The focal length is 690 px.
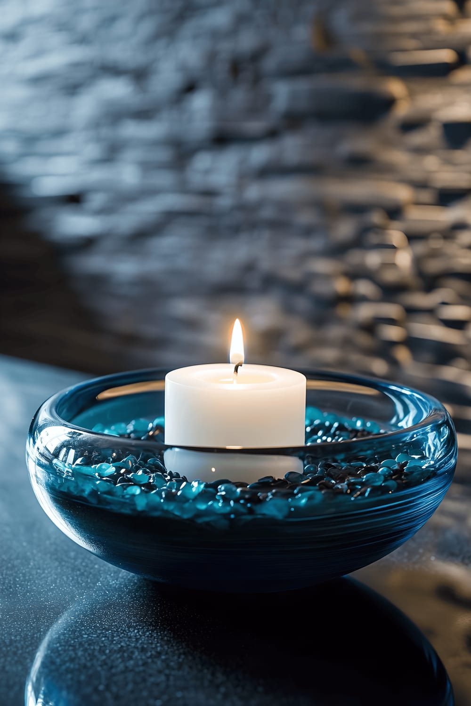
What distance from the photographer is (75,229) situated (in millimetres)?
1439

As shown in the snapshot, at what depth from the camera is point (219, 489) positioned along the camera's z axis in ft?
1.00

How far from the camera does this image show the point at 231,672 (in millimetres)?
299

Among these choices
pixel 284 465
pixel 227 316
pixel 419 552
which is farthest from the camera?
pixel 227 316

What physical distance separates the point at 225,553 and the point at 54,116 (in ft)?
4.32

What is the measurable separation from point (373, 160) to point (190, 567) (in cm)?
82

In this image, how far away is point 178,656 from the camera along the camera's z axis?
310 mm

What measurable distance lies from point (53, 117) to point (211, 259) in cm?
49

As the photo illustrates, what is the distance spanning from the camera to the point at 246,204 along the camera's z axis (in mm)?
1183

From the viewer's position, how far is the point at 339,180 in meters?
1.05

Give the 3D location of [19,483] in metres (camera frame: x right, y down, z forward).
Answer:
(-0.18, 0.11, 0.56)

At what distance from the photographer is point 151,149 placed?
1291 millimetres

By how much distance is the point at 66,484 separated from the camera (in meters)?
0.33

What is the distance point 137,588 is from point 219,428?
10 cm

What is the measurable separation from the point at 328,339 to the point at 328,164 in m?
0.27

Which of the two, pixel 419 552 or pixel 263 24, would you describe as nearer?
pixel 419 552

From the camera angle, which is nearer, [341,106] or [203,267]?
[341,106]

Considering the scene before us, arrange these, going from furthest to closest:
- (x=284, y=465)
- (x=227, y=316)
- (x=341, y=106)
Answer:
(x=227, y=316) > (x=341, y=106) > (x=284, y=465)

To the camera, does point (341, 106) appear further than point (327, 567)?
Yes

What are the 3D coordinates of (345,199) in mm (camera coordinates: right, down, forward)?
(168, -234, 1048)

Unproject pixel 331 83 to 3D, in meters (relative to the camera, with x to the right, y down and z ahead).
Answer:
(0.14, -0.40, 1.02)

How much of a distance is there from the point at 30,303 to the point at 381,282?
856 mm

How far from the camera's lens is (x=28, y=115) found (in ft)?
4.82
